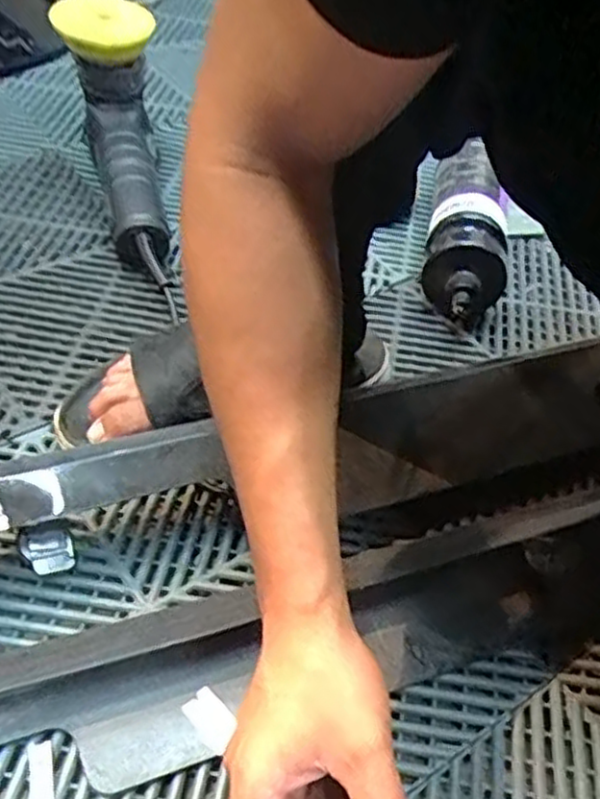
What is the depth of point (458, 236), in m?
0.71
